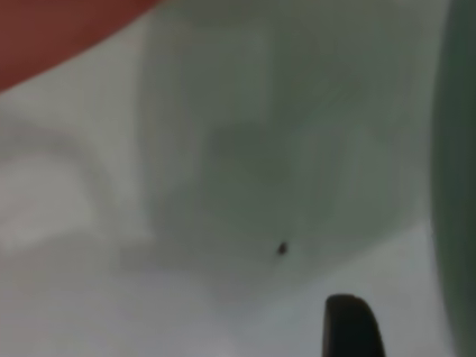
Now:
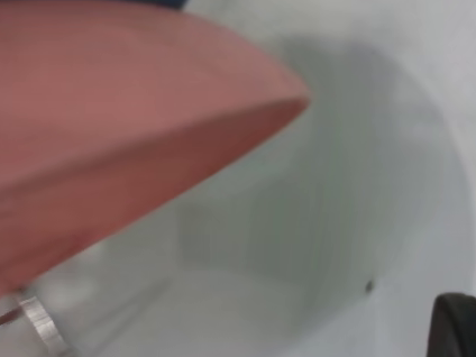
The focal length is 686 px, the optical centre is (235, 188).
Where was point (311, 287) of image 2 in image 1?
[210, 238]
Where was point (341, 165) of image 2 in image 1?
[273, 94]
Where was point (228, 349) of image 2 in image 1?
[89, 301]
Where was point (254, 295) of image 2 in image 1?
[135, 238]
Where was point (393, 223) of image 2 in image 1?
[322, 176]
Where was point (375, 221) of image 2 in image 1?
[301, 170]
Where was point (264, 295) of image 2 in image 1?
[148, 240]
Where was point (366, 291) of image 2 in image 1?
[276, 252]
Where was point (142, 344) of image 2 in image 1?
out of view
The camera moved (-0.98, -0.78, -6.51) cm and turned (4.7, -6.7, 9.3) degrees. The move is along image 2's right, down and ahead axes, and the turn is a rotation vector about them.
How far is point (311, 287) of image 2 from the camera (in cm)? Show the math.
In image 1: (210, 238)
Lens distortion: small
With the camera's turn undone = (210, 238) rotated by (-4.7, 6.7, -9.3) degrees = (303, 292)
Shift in x = 303 - 311 = -8 px, too small to triangulate
Depth ~ 29.9 cm
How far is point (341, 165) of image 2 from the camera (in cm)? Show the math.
In image 1: (273, 94)
Lens distortion: small
With the camera's turn undone = (273, 94) rotated by (-4.7, 6.7, -9.3) degrees = (342, 138)
Shift in y = 138 - 165 = -27 px
Pixels from centre = 138 - 188 = -50 px
Depth = (focal length * move down - pixels from centre * move ahead) / shift = (686 * (-0.78) - (-50) * (-6.51)) / (-27) = (-535.08 - 325.5) / (-27) = -860.58 / (-27) = 31.9 cm
